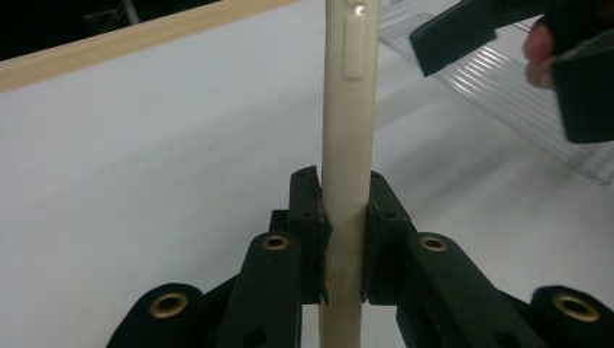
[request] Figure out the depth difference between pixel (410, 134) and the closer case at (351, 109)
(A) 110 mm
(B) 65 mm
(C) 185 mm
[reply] (C)
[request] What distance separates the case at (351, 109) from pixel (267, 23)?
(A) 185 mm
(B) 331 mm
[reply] (B)
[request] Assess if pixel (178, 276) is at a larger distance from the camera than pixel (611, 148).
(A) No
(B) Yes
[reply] (A)
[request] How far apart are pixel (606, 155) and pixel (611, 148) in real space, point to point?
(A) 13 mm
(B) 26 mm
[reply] (A)
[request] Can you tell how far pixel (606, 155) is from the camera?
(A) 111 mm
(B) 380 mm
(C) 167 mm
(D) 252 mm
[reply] (D)
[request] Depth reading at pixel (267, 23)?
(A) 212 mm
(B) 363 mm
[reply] (B)
